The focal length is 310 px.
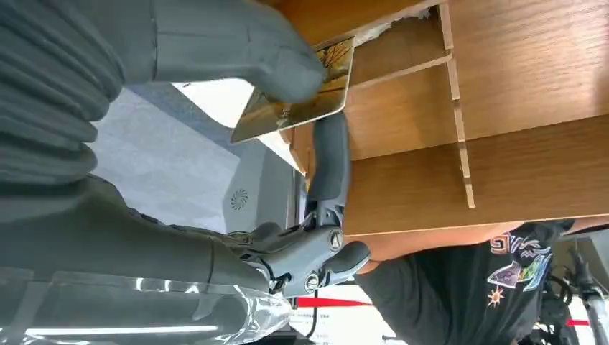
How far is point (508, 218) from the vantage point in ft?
0.657

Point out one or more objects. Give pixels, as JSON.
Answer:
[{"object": "shiny brownish card", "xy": [326, 89]}]

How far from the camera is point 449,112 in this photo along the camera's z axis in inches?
8.96

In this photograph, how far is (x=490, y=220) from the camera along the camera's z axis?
0.673 feet
